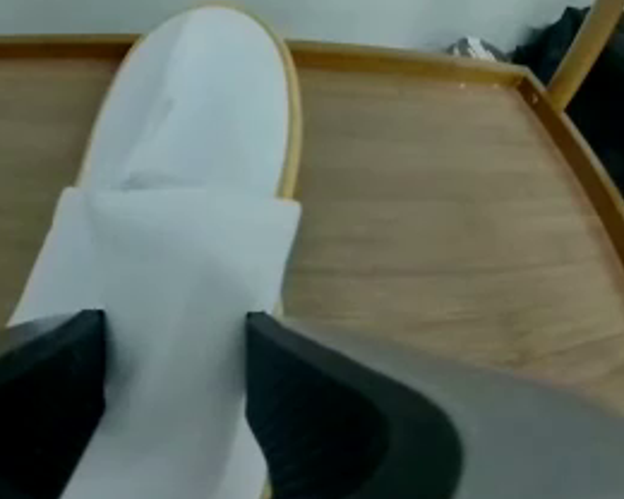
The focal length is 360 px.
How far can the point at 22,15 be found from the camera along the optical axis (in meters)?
0.27

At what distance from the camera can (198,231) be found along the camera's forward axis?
0.366 feet

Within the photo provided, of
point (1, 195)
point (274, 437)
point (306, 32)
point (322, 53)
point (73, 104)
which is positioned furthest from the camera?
point (306, 32)

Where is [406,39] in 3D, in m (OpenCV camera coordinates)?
(0.146, -0.271, 0.457)

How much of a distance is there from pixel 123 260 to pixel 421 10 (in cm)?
48.4

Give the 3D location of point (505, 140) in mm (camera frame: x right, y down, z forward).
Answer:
(131, -64, 239)

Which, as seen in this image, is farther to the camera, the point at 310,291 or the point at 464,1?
the point at 464,1

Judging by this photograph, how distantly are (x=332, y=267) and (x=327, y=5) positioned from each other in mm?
367

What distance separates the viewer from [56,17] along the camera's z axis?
29.7cm

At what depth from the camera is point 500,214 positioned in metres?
0.21

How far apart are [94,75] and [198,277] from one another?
170 mm

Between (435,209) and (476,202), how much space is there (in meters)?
0.03

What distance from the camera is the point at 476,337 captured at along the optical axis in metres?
0.17

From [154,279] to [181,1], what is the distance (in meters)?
0.39

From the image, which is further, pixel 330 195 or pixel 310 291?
pixel 330 195

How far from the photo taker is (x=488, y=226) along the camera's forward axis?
0.667 feet

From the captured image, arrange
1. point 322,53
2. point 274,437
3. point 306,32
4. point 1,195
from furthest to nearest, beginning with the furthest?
point 306,32, point 322,53, point 1,195, point 274,437

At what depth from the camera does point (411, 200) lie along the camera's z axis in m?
0.20

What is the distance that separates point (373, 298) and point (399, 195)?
0.196 ft

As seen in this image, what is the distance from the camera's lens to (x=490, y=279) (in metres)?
0.19

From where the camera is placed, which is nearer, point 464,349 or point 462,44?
point 464,349

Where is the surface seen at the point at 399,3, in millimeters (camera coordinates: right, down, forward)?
(132, -294, 404)

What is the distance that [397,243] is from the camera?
185mm
